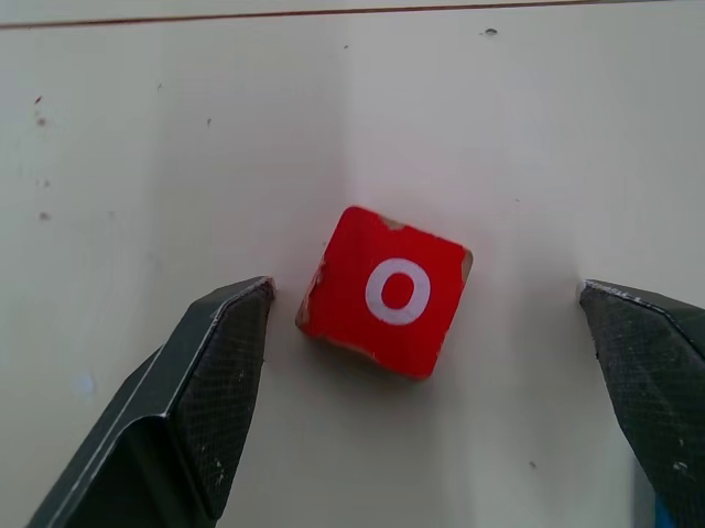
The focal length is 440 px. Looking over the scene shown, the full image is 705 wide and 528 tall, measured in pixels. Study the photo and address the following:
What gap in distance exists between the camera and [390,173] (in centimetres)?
10.4

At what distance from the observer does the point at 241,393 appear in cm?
7.7

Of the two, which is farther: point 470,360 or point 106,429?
point 470,360

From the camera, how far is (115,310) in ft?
0.314

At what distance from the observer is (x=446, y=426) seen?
3.55 inches

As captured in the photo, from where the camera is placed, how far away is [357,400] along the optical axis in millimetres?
91

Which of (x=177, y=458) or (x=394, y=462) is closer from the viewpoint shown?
(x=177, y=458)

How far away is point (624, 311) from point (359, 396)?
0.179ft

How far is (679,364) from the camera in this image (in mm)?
67

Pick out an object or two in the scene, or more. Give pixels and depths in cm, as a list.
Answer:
- red block (386, 289): 8.9 cm

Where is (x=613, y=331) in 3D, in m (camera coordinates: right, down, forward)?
(0.053, 0.014, 0.086)

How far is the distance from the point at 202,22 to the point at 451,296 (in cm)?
9.4

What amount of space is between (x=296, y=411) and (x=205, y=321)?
27 millimetres

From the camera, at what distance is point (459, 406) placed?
0.091 metres

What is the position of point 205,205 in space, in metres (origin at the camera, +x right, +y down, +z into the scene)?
(-0.034, -0.014, 0.101)

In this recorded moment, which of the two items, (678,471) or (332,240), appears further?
(332,240)

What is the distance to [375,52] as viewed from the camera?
0.364ft

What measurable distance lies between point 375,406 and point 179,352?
0.143 ft
